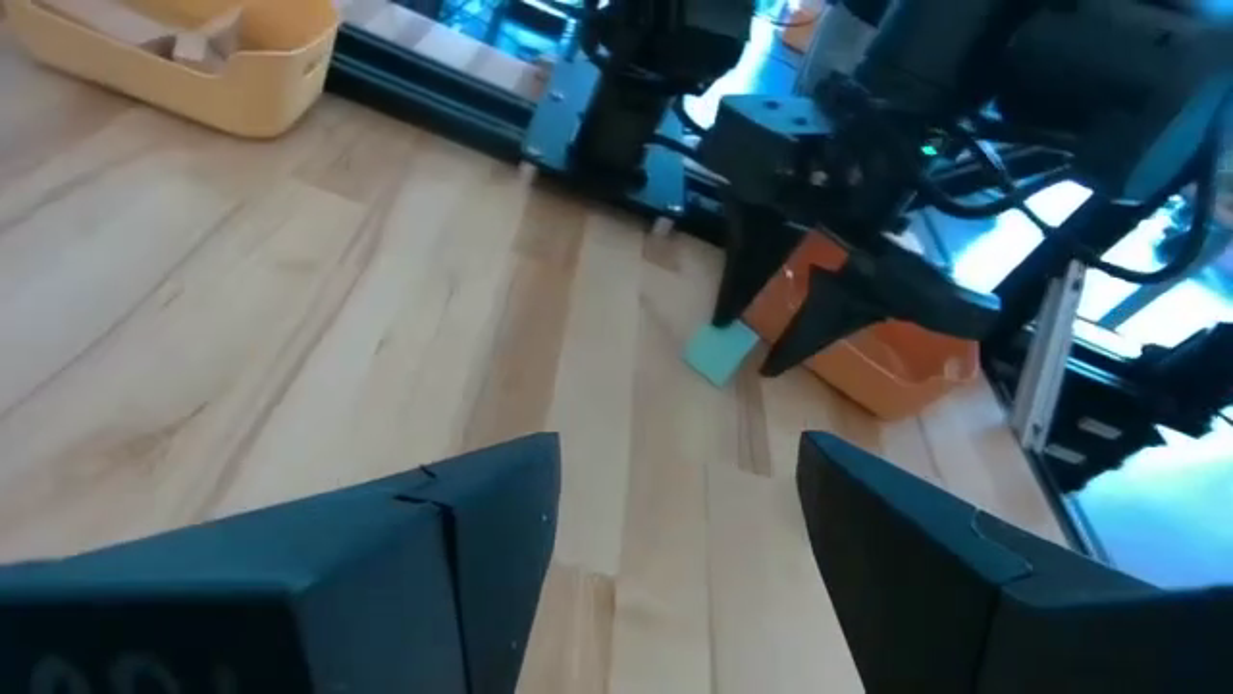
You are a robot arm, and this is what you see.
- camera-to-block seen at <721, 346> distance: 37.9 centimeters
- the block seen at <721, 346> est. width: 3.4 centimeters
